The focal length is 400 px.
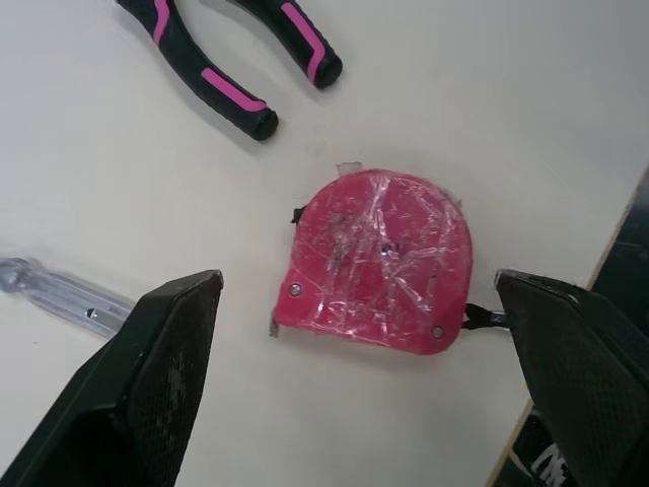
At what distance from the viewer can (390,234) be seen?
128 mm

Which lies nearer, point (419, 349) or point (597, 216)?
point (419, 349)

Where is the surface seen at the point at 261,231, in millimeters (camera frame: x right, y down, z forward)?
(-25, -4, 153)

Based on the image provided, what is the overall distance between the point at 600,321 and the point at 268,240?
0.11 m

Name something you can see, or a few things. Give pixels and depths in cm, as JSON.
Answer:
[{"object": "pink tape measure", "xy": [380, 259], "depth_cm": 12.7}]

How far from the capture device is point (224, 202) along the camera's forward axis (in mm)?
156

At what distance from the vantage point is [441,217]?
12.7 cm

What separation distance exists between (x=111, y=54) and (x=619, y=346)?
20.4 centimetres

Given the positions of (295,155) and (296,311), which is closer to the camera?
(296,311)

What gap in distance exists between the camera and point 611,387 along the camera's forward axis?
61 mm

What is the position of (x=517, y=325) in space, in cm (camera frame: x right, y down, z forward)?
(4.4, 1.9, 9.2)

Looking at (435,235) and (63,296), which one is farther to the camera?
(63,296)

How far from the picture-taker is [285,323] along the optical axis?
12.8cm

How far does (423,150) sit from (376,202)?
0.04 metres

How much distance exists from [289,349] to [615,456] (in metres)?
0.10

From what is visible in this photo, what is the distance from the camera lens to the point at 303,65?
0.512 ft

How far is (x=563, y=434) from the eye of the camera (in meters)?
0.07

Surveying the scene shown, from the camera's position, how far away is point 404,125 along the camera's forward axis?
0.16m
